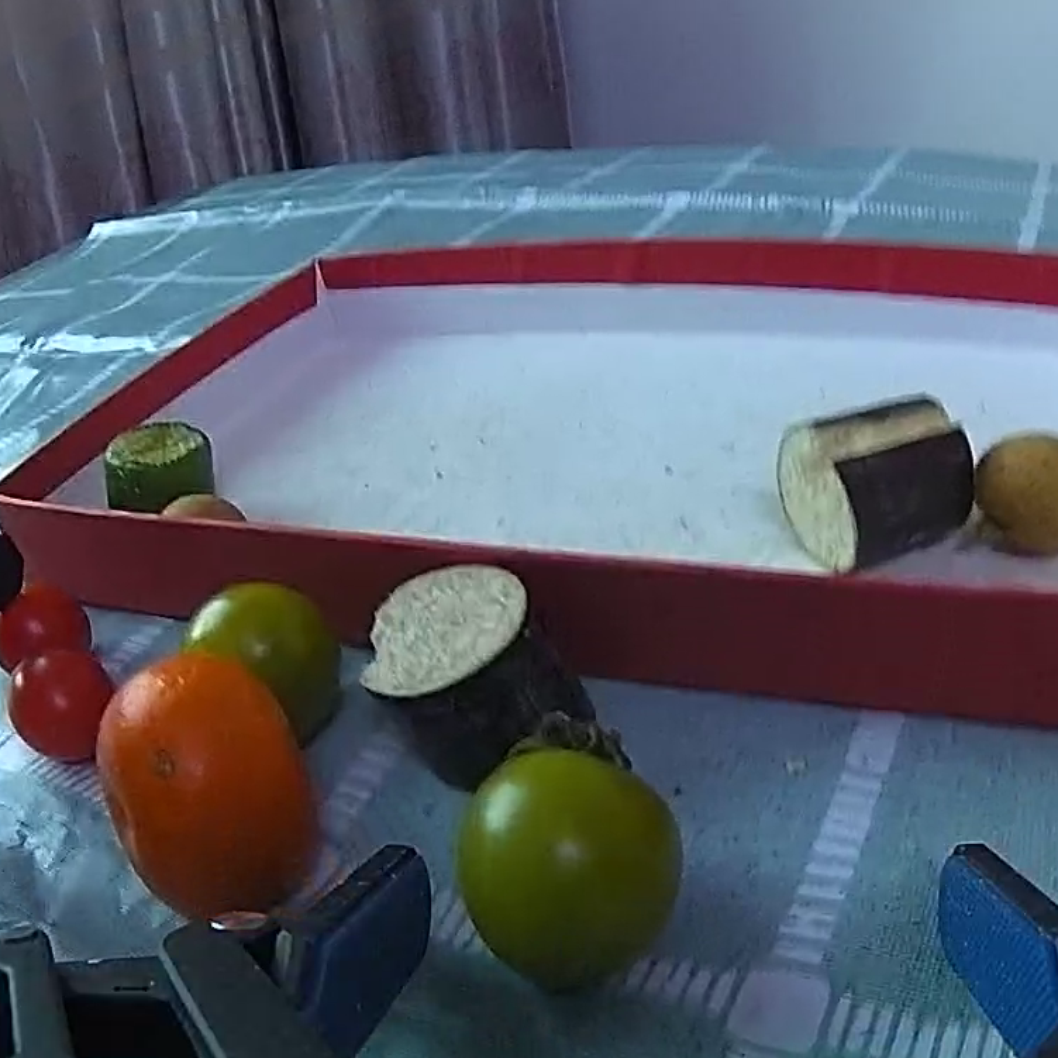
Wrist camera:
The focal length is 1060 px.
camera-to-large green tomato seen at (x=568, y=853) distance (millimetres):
142
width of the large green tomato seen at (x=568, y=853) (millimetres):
33
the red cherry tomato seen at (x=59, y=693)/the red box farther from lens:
red box
